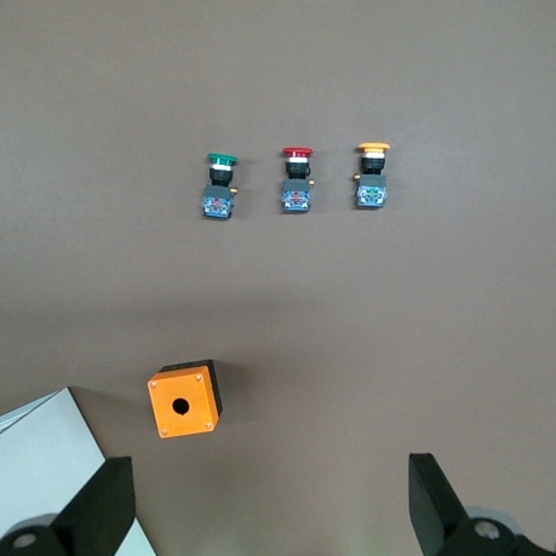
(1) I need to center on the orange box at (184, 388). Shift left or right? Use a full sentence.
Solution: With respect to the fingers, the orange box is located on the left.
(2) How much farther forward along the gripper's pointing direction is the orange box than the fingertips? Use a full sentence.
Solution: In the gripper's forward direction, the gap from the tips to the orange box measures 41.5cm.
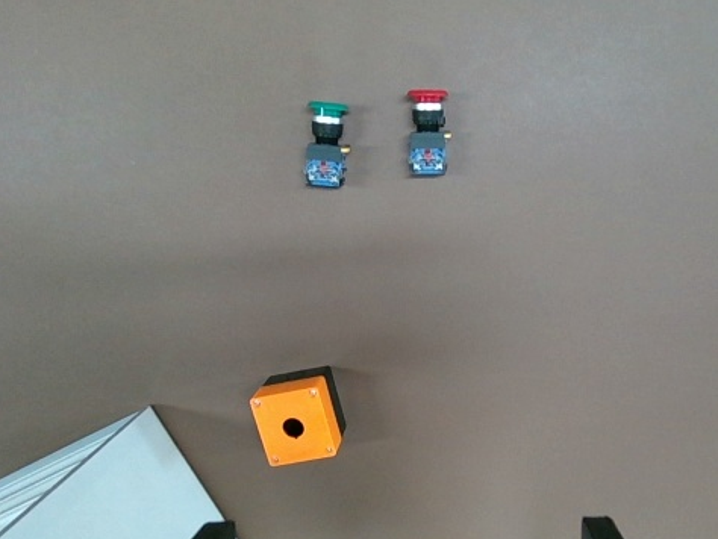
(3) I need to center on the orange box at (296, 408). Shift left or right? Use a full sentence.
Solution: With respect to the fingers, the orange box is located on the left.
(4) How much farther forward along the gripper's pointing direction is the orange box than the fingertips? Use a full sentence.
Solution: In the gripper's forward direction, the gap from the tips to the orange box measures 41.8cm.
